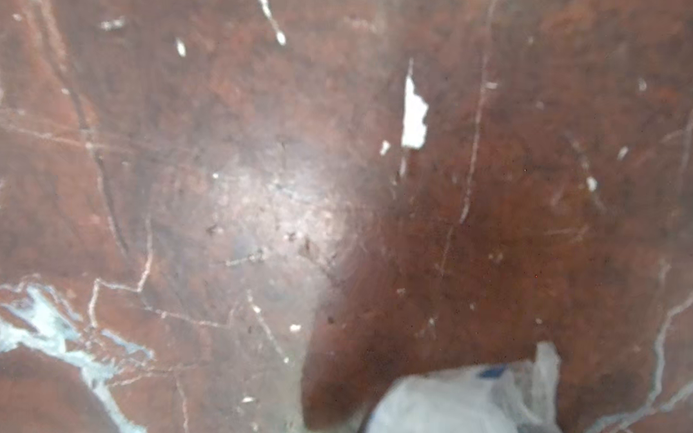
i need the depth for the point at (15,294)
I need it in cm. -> In this image, the depth of the point at (15,294) is roughly 11.6 cm.
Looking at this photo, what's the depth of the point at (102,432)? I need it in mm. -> The estimated depth of the point at (102,432) from the camera is 124 mm.
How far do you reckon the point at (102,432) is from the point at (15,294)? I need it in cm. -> The actual distance between the point at (102,432) and the point at (15,294) is close to 3.9 cm.
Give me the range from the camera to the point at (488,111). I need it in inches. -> Relative to the camera, the point at (488,111) sits at a depth of 2.9 in.
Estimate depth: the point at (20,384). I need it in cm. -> The estimated depth of the point at (20,384) from the camera is 12.6 cm.
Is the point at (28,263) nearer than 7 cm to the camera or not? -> nope
